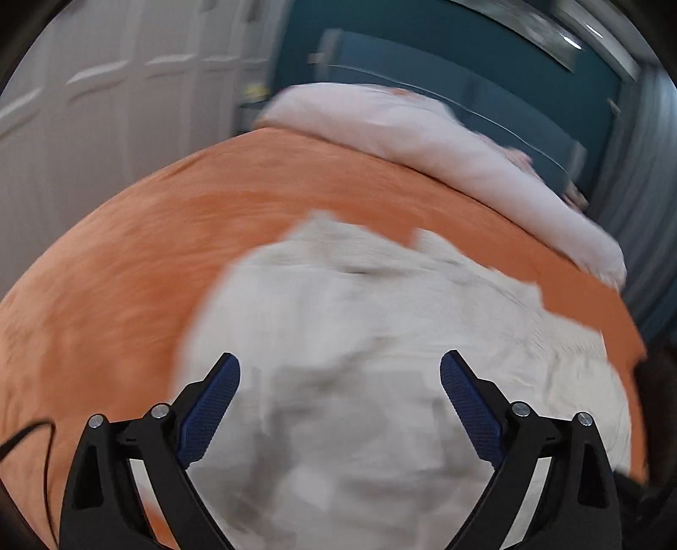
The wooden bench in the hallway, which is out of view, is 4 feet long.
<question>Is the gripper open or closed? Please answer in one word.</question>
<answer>Open</answer>
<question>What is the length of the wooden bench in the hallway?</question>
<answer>The wooden bench in the hallway is 4 feet long.</answer>
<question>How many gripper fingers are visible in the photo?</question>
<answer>Two gripper fingers are visible.</answer>
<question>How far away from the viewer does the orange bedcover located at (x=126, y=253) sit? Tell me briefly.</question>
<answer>Roughly 24.4 cm.</answer>
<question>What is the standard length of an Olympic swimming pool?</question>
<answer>An Olympic swimming pool is 50 metres long.</answer>
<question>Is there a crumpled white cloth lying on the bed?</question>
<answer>Yes, there is.</answer>
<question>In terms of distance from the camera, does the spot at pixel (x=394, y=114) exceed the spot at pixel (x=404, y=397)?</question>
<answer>yes</answer>
